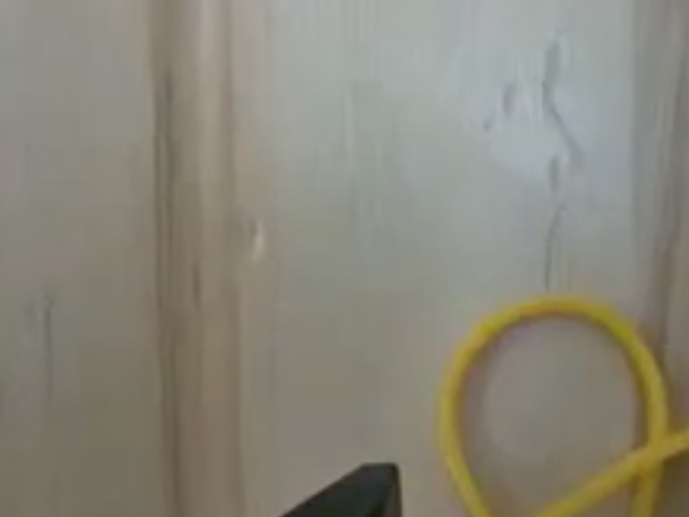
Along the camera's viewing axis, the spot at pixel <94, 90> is 11.4cm out.
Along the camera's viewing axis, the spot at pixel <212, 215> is 11.3cm out.
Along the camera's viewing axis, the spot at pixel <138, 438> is 11.3cm out.
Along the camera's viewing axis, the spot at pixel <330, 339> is 11.3cm out.
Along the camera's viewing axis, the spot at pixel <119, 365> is 11.3cm out.
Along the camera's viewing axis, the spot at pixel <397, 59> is 11.4cm out.
